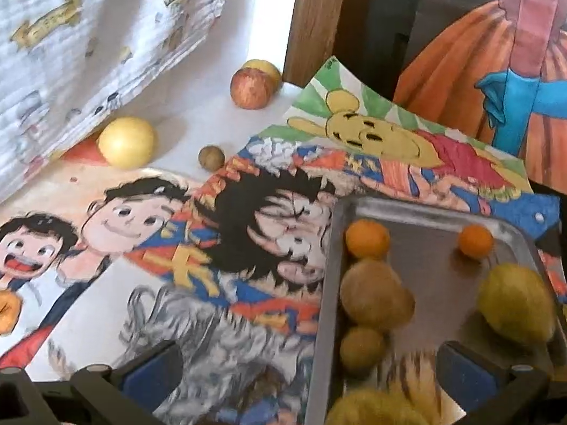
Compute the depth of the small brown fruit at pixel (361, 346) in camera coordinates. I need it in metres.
0.233
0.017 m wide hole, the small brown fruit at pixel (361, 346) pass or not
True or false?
false
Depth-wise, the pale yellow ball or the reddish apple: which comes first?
pale yellow ball
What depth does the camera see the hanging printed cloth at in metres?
0.179
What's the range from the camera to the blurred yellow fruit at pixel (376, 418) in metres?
0.164
